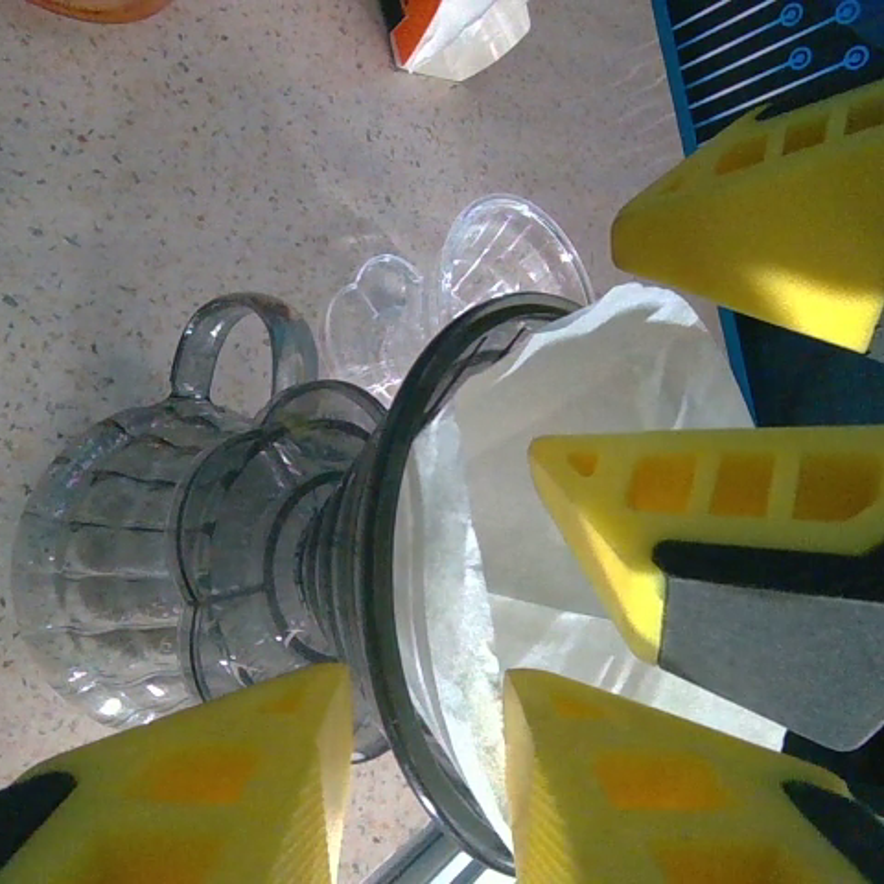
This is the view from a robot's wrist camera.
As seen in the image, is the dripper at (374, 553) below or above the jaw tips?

above

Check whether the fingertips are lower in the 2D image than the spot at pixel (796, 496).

yes

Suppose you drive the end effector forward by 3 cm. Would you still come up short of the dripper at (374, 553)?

no

